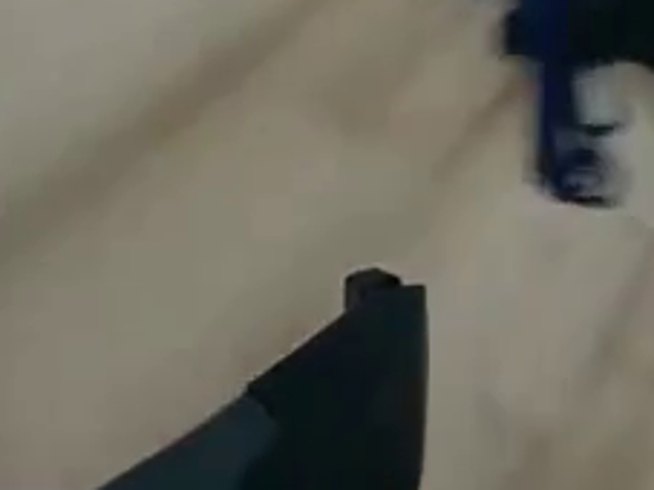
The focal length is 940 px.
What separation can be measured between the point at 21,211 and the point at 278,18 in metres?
0.223

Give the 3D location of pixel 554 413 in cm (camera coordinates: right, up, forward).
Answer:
(12.1, -8.9, 49.0)

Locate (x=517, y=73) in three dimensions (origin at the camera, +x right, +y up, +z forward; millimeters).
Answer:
(138, 124, 659)

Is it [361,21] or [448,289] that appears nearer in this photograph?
[448,289]

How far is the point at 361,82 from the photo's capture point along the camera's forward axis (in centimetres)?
59.6

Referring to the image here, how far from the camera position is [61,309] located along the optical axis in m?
0.437

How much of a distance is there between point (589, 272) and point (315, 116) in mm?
192

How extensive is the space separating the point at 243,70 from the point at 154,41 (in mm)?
53

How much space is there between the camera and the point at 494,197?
57.2cm

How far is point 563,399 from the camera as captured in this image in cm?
49.8

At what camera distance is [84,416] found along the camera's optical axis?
0.411 meters

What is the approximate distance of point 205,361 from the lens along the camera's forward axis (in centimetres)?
44.3

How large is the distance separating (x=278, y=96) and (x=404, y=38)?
0.409 ft

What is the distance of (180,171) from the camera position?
503 mm

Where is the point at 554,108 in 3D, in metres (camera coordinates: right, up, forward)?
(0.056, 0.034, 0.224)

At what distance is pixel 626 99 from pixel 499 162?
0.165 meters

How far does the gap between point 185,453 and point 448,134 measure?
0.537 meters

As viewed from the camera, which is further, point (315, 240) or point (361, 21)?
point (361, 21)

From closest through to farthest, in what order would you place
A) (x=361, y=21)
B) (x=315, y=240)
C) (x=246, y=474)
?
(x=246, y=474) → (x=315, y=240) → (x=361, y=21)

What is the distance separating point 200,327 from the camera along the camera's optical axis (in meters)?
0.453

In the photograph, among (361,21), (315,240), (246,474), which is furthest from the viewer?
(361,21)

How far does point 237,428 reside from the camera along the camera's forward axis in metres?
0.072
